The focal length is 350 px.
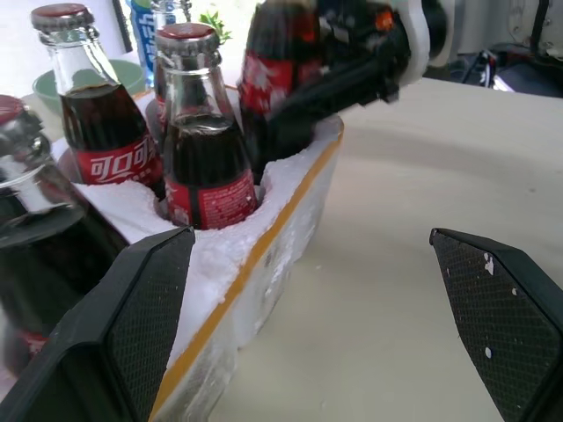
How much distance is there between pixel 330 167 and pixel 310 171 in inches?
1.95

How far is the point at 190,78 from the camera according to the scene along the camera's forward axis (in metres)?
0.160

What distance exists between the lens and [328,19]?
20.8cm

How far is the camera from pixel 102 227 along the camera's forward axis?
0.433 ft

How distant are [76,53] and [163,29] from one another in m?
0.062

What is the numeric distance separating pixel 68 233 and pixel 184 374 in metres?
0.070

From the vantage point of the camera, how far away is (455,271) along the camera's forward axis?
0.297 feet

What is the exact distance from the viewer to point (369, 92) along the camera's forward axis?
198 millimetres

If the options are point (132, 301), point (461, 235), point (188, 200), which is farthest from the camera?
point (188, 200)

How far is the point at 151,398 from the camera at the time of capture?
70 millimetres

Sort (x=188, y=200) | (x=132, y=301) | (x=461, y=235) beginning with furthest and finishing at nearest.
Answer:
(x=188, y=200) > (x=461, y=235) > (x=132, y=301)

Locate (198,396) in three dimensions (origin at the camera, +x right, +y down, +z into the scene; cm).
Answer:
(-4.0, 8.9, 16.7)

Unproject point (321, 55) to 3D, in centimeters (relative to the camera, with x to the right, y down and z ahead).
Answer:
(2.4, -9.3, 20.7)

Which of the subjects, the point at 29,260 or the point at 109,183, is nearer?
the point at 29,260

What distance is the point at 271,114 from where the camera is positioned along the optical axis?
21.9 centimetres

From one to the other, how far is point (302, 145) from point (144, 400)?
193 millimetres

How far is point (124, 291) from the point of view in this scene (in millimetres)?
64

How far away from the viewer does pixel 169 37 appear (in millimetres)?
150

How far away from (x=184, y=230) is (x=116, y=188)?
0.132 metres

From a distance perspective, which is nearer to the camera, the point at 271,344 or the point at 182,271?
the point at 182,271

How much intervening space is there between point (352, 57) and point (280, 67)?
0.042m

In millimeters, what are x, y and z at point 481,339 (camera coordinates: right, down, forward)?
(46, 29, 78)

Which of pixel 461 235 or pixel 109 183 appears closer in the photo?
pixel 461 235
